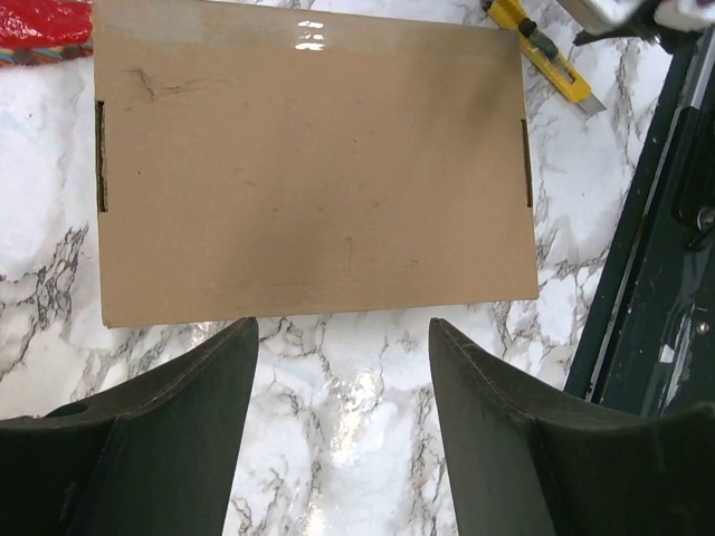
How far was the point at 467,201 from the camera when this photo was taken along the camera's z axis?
0.277 meters

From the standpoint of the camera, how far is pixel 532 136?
366mm

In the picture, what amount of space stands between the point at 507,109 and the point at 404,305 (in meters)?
0.147

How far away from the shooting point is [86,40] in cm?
27.6

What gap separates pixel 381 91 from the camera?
0.266 meters

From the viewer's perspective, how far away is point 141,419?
0.071 m

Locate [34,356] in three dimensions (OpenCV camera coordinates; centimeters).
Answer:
(-20.6, 5.3, 27.3)

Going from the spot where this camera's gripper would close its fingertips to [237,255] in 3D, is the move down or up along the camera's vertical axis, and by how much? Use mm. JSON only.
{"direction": "up", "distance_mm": 29}

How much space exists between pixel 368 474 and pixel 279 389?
0.091 m

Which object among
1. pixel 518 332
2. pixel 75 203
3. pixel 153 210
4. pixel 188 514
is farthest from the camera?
pixel 518 332

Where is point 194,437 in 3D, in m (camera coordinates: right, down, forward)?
(-0.035, 0.035, 0.093)

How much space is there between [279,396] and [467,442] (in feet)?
0.755

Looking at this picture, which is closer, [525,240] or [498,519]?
[498,519]

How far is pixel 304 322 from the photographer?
0.314m

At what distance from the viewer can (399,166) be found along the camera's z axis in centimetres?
26.7

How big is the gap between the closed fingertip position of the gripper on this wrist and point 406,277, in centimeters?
12.2

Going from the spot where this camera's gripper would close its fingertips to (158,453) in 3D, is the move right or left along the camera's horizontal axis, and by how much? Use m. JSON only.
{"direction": "left", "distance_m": 0.029}

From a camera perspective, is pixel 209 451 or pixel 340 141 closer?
pixel 209 451

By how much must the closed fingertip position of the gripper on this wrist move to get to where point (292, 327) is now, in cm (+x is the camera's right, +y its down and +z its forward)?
(-4.2, 2.0, 16.2)

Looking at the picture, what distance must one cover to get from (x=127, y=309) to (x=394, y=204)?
160 mm

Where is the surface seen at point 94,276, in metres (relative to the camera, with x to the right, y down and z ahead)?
(-0.174, 0.002, 0.283)

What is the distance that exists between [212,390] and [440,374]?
0.209 feet

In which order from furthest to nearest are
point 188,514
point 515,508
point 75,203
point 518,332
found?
1. point 518,332
2. point 75,203
3. point 188,514
4. point 515,508

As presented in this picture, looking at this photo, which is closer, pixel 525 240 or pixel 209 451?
pixel 209 451

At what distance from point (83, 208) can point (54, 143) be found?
46 millimetres

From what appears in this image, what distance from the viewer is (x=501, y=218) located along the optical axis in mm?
282

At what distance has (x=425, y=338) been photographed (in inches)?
13.16
